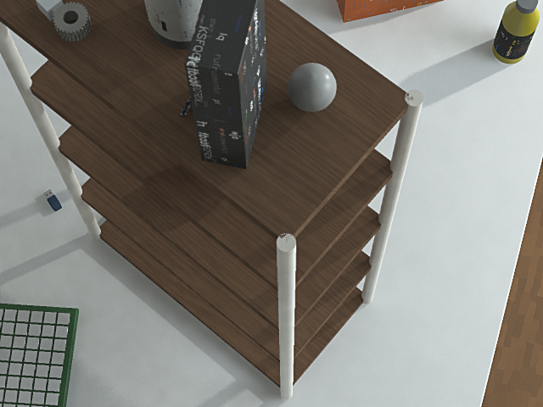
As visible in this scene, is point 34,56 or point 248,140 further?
point 34,56

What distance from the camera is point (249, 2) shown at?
32.80 inches

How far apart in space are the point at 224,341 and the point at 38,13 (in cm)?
67.3

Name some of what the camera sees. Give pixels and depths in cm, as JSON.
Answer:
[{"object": "bottle", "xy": [516, 30], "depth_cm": 164.0}, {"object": "ball", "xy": [311, 87], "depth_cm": 96.0}]

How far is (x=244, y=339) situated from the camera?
5.134ft

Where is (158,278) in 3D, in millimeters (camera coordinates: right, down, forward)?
(-162, 107, 1598)

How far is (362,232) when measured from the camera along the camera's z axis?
1.287 metres

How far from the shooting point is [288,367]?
1.366 metres

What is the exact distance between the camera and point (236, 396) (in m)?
1.552

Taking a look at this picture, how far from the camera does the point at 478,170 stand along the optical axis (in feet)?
5.474

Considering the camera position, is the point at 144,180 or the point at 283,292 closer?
the point at 283,292

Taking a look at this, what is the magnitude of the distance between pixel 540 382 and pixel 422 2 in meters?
1.049

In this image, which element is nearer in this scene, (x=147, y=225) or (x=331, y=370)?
(x=147, y=225)

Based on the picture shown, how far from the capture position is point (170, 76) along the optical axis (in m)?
1.011

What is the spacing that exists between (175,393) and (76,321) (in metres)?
0.174

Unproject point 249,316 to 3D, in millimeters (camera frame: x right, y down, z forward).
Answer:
(-27, 143, 1415)

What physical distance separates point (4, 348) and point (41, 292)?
96 millimetres

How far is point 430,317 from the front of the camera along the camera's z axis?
5.211 ft
